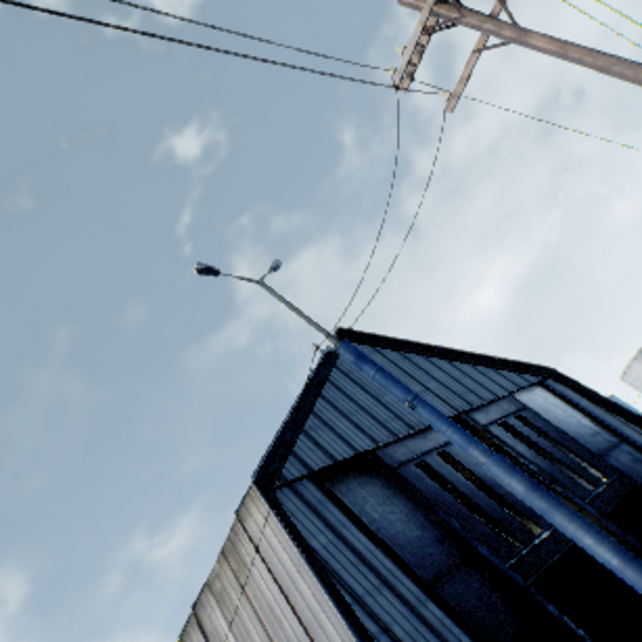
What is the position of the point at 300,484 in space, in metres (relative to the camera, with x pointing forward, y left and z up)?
(20.90, 0.77, -5.04)

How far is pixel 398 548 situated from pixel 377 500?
6.51 feet

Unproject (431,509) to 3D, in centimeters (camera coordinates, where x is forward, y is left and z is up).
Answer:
(2261, -341, -609)

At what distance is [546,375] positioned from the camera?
37630 millimetres

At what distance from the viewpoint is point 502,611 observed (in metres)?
20.6

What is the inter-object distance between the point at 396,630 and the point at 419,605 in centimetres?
135

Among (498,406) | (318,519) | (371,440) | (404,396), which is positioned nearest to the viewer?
(404,396)

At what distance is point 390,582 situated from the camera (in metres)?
18.9

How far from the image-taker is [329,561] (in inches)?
730

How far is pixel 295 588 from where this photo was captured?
59.1 feet

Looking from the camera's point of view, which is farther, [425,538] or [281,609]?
[425,538]

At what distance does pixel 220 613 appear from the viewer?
2062 cm

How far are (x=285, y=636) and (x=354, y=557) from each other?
2.81 metres

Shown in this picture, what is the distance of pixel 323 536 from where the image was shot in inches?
760

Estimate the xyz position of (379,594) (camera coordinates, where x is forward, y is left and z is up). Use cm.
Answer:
(1831, -141, -724)

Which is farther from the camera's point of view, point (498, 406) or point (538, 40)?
point (498, 406)

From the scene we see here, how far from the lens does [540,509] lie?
8720 mm

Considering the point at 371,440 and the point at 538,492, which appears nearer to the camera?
the point at 538,492

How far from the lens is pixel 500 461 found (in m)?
9.04

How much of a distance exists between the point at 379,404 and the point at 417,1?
63.2ft

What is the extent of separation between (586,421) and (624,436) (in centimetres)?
192

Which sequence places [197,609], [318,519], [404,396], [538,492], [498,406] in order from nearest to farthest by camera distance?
[538,492] < [404,396] < [318,519] < [197,609] < [498,406]

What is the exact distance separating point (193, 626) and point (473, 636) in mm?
8985
